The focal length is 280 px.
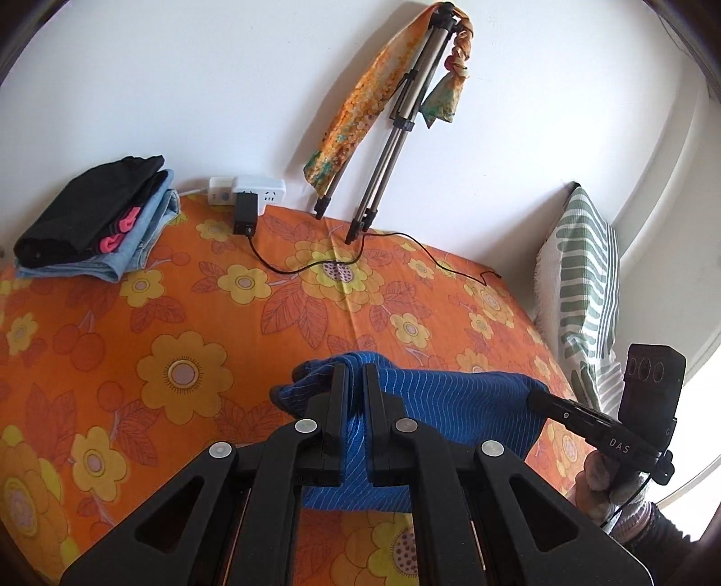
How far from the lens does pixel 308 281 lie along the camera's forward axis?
0.41 metres

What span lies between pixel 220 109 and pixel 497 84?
56.2 cm

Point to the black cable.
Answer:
[334,262]

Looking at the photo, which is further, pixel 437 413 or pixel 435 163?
pixel 435 163

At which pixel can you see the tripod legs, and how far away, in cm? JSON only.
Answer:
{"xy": [361, 212], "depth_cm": 49.5}

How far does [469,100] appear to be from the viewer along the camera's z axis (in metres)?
0.43

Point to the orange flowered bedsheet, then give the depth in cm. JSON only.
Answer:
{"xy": [180, 316], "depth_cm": 28.0}

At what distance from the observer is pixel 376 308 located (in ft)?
1.41

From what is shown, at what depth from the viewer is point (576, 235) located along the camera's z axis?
2.041ft

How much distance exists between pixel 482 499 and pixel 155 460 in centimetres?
25.3

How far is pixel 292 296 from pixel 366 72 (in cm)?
38.9

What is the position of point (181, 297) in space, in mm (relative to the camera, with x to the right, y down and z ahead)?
(-218, -3, 298)

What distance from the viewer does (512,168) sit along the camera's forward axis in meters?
0.57

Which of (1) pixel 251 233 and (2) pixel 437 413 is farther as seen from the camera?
(1) pixel 251 233

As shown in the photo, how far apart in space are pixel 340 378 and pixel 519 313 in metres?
0.73

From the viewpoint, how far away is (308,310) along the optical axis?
0.37m

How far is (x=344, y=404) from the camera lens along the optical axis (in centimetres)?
9.4

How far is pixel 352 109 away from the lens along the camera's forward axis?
0.40 m

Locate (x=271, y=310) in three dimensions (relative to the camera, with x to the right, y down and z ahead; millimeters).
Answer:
(-108, 14, 345)
